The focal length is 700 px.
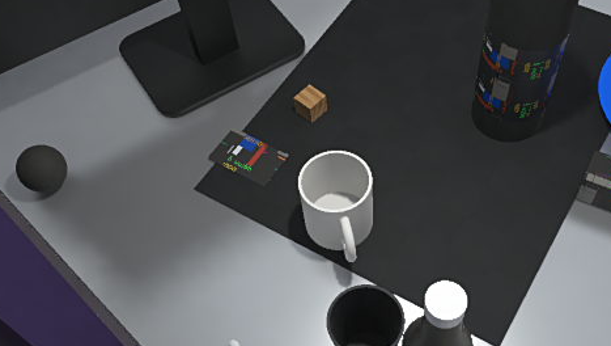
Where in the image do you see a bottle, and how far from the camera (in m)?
(529,21), 0.684 m

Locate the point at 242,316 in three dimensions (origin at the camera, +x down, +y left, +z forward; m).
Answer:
(0.155, 0.067, 0.748)

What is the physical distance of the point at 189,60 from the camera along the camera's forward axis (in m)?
0.96

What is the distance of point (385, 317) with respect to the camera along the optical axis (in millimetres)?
684

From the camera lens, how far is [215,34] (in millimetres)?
923

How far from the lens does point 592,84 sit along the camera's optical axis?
88.1 cm

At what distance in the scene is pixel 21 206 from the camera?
85.9 cm

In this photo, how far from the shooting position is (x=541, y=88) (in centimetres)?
76.7

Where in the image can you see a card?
(247, 156)

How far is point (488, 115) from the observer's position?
2.693 feet

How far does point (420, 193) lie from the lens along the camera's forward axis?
2.665 feet

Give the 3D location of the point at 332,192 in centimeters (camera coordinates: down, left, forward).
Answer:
(2.3, -3.3, 81.8)
